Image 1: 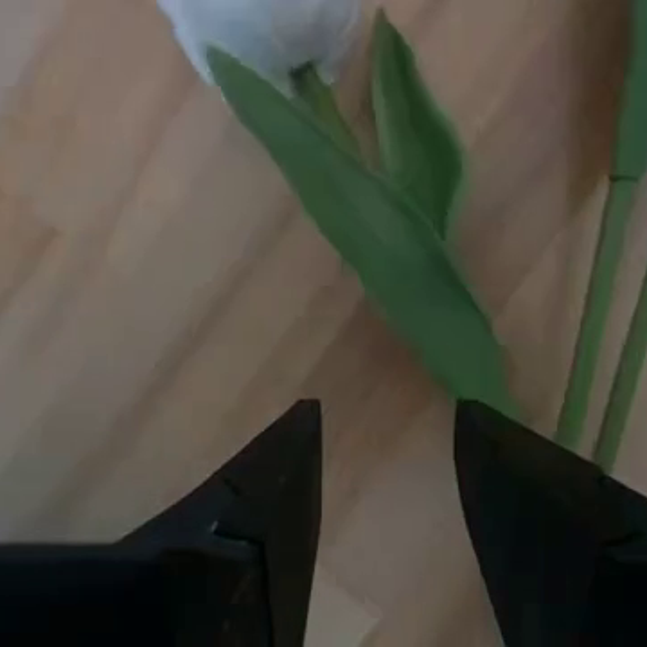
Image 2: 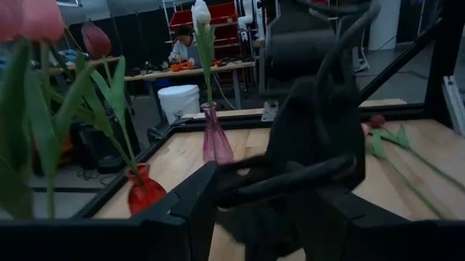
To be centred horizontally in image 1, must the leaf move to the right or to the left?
left
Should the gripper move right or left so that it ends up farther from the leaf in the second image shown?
right
